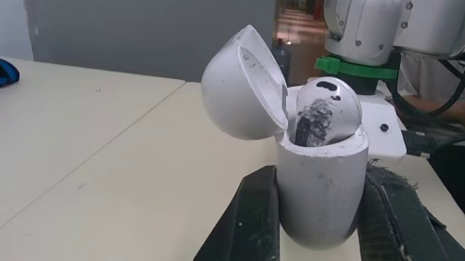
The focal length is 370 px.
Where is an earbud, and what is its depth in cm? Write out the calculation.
Position in the image: (329, 111)
Edges: (297, 112), (360, 112)
Size in pixels = 360 − 297 = 63 px
Actual size ≈ 1.4 cm
Depth = focal length × actual size ÷ size in pixels = 370 × 1.4 ÷ 63 = 8.2 cm
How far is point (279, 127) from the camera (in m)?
0.080
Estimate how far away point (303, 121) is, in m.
0.079
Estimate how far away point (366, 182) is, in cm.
8.2
